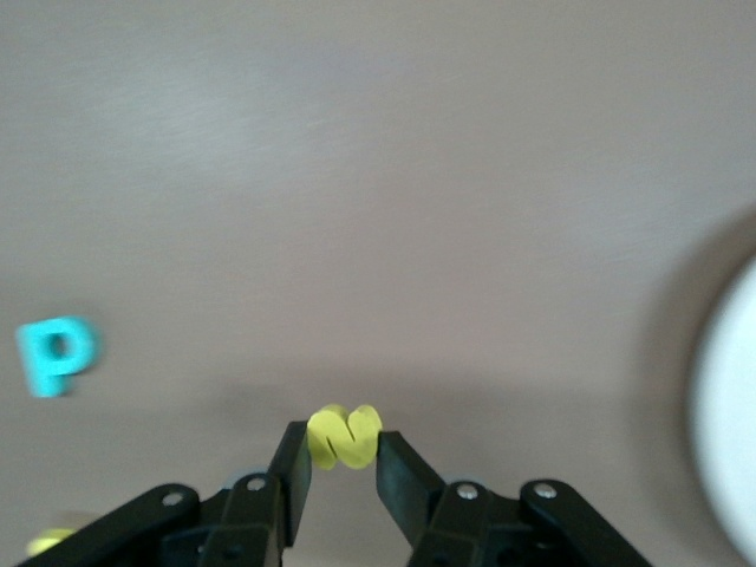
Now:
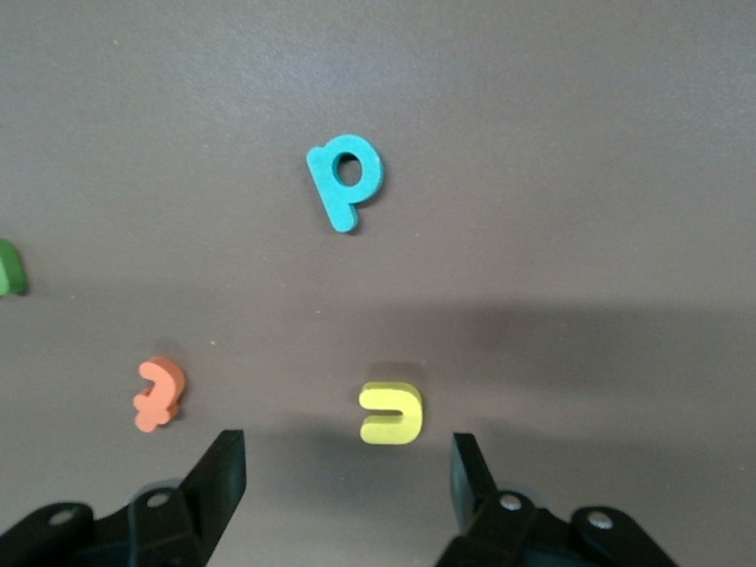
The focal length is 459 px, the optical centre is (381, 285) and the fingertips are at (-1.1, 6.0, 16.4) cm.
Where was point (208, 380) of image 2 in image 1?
out of view
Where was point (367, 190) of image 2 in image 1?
[77, 364]
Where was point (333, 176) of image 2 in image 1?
[42, 351]
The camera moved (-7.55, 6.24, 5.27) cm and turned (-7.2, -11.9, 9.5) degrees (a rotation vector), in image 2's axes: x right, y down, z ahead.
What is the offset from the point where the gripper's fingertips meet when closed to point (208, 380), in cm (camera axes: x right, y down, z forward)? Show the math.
Same point in image 1: out of view, so can't triangulate
Depth by eye ≈ 19.3 cm
Right of the camera = (x - centre x) × depth / focal length = (208 - 381) × 19.3 / 459 = -7.3 cm
Down from the camera = (y - centre y) × depth / focal length = (380 - 285) × 19.3 / 459 = 4.0 cm
From the fingertips = (right, down, depth) - fingertips = (-7.3, 4.0, 19.3) - (-1.1, 6.0, 16.4) = (-6.2, -2.0, 2.9) cm
If I closed now, would that point be between the fingertips? no
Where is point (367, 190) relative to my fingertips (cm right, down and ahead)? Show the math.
Same point in image 1: (77, 364)
Lens distortion: small
Corrected for the turn = (77, 364) rotated by (7.2, 11.9, -9.5) degrees = (213, 337)
Shift in x = 213 - 367 = -154 px
Pixels from centre = 213 - 381 = -168 px
Depth = (focal length × move right - pixels from centre × move ahead) / shift = (459 × (-7.55) - (-168) × 5.27) / (-154) = (-3465.45 - (-885.36)) / (-154) = -2580.09 / (-154) = 16.8 cm
Right of the camera = (x - centre x) × depth / focal length = (367 - 381) × 16.8 / 459 = -0.5 cm
Down from the camera = (y - centre y) × depth / focal length = (190 - 285) × 16.8 / 459 = -3.5 cm
From the fingertips = (right, down, depth) - fingertips = (-0.5, -3.5, 16.8) - (-1.1, 6.0, 16.4) = (0.6, -9.5, 0.4) cm
If I closed now, would that point be between the fingertips? no
